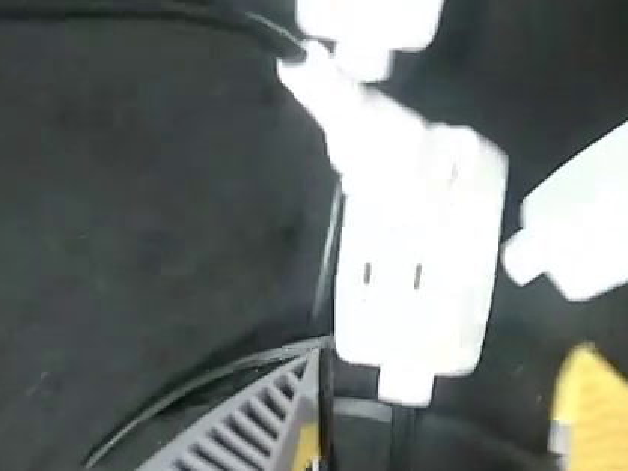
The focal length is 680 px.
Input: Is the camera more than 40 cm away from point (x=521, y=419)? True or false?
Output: False.
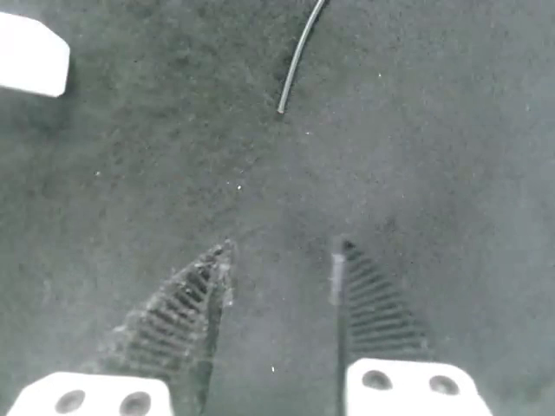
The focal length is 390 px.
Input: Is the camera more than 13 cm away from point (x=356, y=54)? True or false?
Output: True.
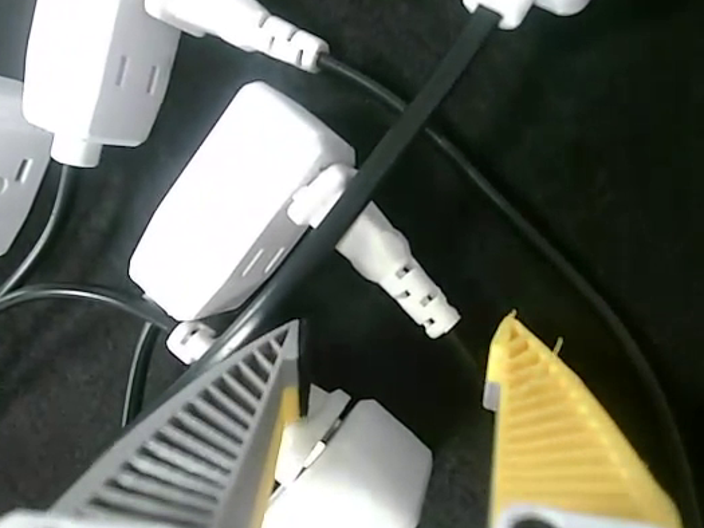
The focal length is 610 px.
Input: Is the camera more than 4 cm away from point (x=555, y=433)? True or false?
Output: True.
